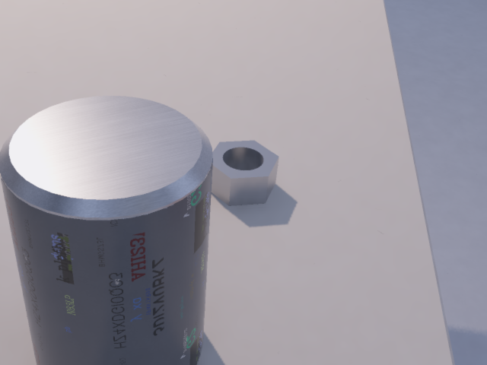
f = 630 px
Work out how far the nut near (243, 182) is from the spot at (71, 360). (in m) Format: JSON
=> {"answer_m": 0.157}
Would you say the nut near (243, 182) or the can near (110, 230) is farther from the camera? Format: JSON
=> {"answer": "nut"}
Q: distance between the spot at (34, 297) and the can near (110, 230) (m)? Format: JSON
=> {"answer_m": 0.053}
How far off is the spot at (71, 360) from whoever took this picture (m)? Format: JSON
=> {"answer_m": 0.239}
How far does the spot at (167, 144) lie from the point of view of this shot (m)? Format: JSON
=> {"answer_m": 0.224}
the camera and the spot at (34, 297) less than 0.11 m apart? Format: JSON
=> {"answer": false}
